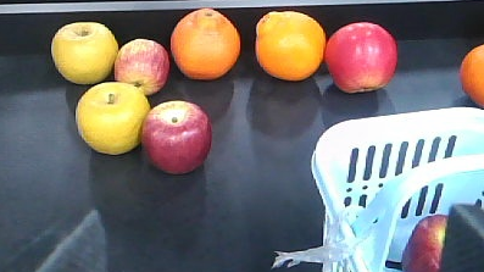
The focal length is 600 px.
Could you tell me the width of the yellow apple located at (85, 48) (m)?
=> 0.08
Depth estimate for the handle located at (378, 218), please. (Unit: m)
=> 0.41
